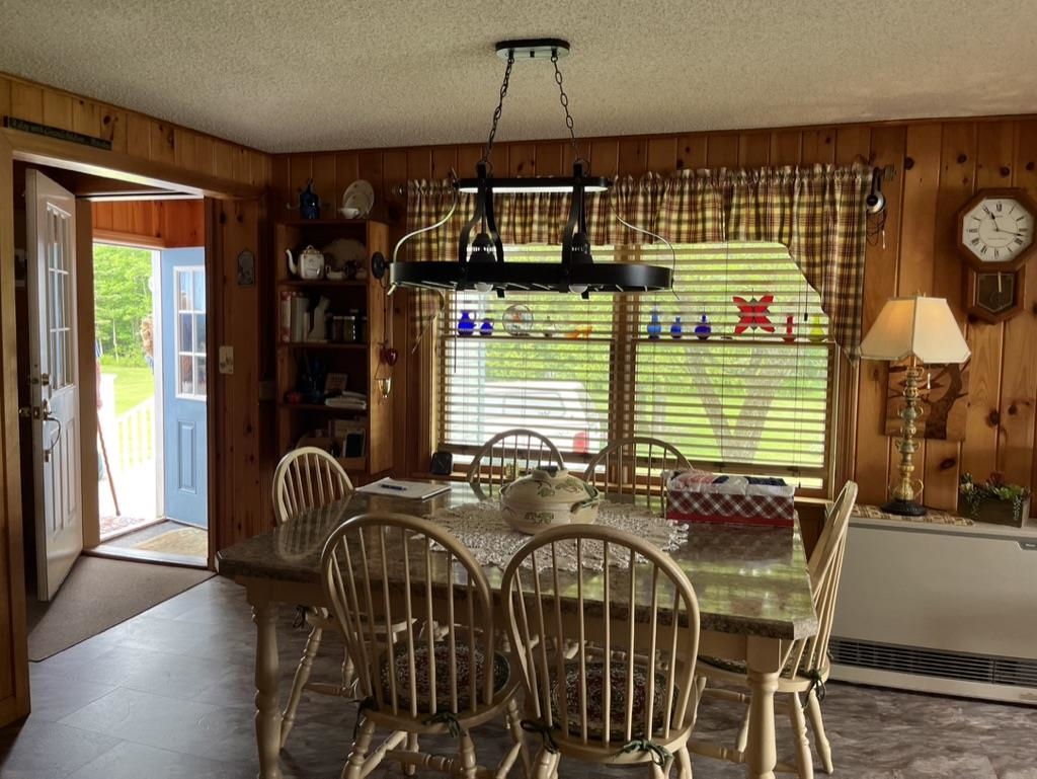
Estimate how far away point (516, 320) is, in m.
4.34
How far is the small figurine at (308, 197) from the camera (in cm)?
441.8
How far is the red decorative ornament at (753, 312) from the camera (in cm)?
394.9
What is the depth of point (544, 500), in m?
2.64
